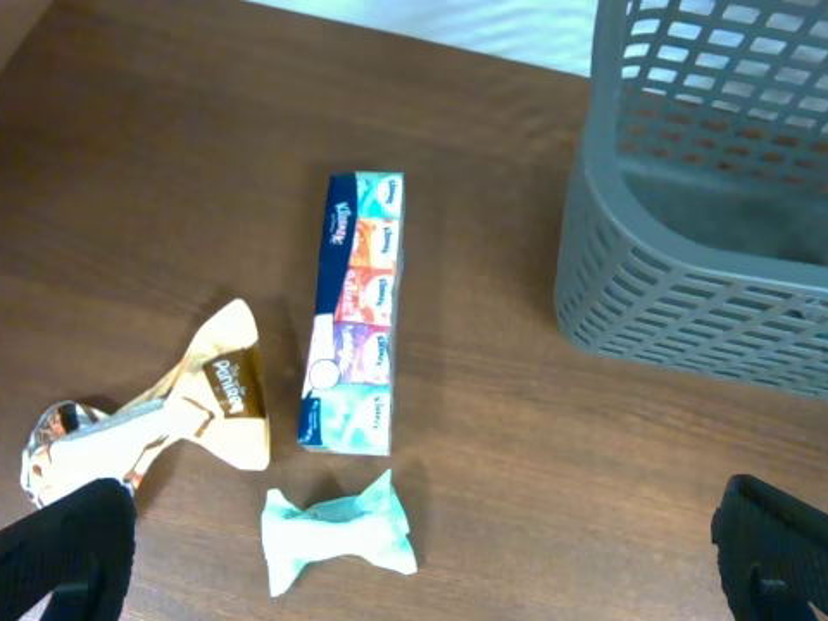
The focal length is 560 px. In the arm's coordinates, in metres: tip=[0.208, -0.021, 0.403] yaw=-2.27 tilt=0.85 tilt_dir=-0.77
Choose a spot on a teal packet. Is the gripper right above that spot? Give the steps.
Teal packet: at (356, 525)
Where the gripper would land: (407, 537)
Offset right in the picture ~ -0.040 m
Offset up in the picture ~ 0.009 m
Picture right, in the arm's axes = (cos(yaw), sin(yaw)) = (cos(-2.27), sin(-2.27)) = (-0.644, -0.765)
Picture up, in the arm's axes = (-sin(yaw), cos(yaw)) = (0.765, -0.644)
Move = offset right * picture right + offset up * picture up = -0.040 * (-0.644, -0.765) + 0.009 * (0.765, -0.644) = (0.033, 0.025) m
New position = tip + move = (0.208, -0.021) + (0.033, 0.025) = (0.241, 0.004) m
Length of the move = sqrt(0.033**2 + 0.025**2) = 0.041 m
Lined up (within 0.02 m)? 0.041 >= 0.02, so no
